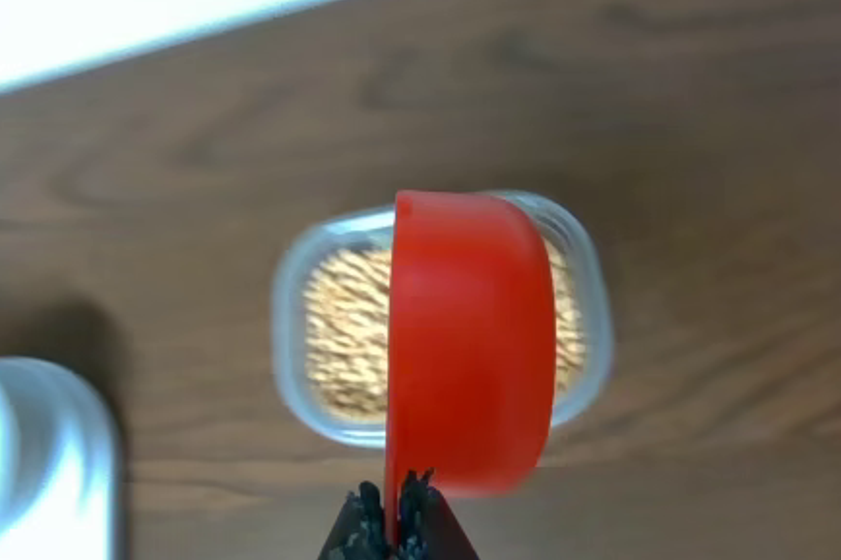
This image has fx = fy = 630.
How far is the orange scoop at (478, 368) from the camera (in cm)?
10.8
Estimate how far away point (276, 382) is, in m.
0.393
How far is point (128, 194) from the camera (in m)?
0.456
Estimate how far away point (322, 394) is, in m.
0.317
